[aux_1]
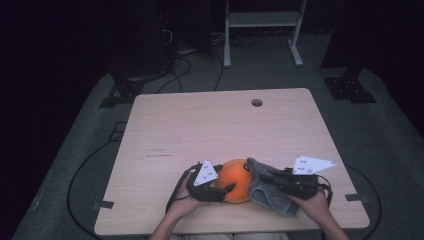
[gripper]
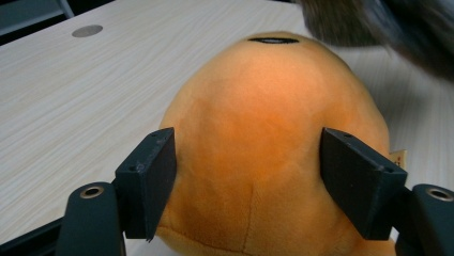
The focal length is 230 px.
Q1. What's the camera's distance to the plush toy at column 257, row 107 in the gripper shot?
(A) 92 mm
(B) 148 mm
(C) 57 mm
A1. (A)

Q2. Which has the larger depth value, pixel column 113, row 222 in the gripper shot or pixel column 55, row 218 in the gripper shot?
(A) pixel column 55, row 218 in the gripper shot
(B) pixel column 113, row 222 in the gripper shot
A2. (A)

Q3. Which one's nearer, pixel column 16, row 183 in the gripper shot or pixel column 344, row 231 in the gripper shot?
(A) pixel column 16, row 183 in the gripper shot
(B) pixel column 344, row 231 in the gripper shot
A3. (B)

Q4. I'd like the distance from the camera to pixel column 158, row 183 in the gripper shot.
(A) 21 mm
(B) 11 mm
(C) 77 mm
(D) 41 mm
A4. (C)

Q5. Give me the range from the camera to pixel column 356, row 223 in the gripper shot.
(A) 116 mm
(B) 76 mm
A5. (B)

